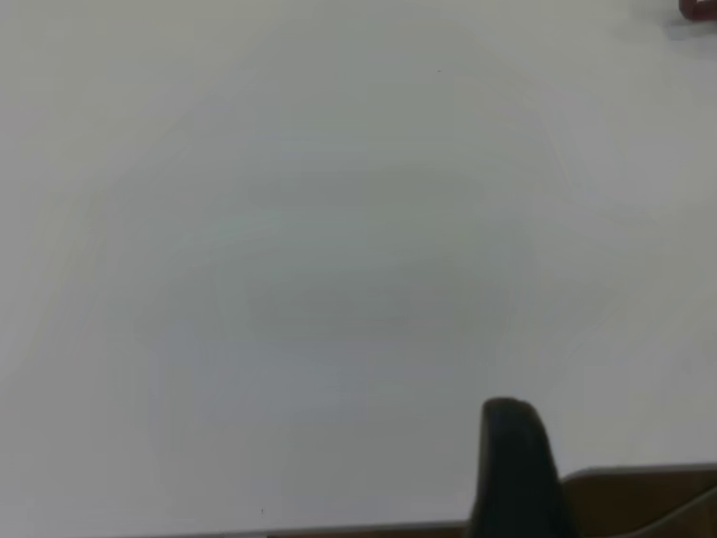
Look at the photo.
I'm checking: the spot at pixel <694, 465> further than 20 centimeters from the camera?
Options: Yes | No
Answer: Yes
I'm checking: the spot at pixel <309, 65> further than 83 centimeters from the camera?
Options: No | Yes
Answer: No
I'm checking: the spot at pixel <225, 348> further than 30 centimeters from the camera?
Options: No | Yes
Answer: Yes
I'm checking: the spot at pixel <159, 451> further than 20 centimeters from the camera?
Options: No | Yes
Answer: Yes
